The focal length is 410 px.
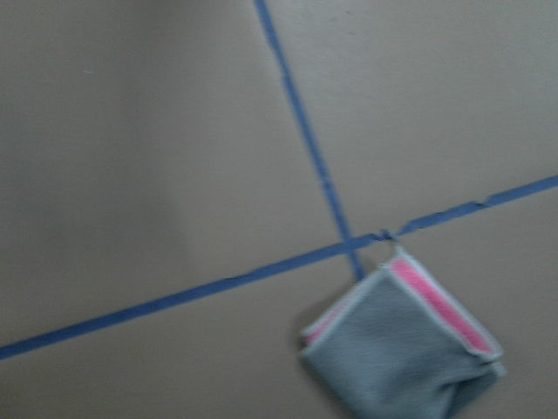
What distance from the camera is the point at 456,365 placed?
13.68 inches

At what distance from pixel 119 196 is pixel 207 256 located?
0.093m

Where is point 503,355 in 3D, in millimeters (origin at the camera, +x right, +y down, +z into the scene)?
(196, 126, 353)

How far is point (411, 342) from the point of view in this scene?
1.142 feet

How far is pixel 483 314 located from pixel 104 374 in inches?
12.92

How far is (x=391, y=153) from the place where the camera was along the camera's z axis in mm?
375

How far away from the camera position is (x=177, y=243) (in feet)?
1.154

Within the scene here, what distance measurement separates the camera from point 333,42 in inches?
15.25

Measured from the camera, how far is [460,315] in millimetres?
355

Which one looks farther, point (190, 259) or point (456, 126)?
point (456, 126)

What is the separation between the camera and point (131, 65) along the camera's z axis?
0.373m

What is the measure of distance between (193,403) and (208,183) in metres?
0.185

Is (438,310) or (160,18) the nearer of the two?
(438,310)

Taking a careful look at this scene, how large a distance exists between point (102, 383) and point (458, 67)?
42.7cm

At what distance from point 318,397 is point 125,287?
18.7 cm

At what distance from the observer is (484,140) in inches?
15.01

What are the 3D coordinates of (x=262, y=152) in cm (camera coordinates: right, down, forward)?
(-1.5, -5.4, 36.9)

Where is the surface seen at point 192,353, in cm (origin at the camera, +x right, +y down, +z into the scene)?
(-7.3, 11.9, 33.9)

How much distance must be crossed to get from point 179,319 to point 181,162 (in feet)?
0.445

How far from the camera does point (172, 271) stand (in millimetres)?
348
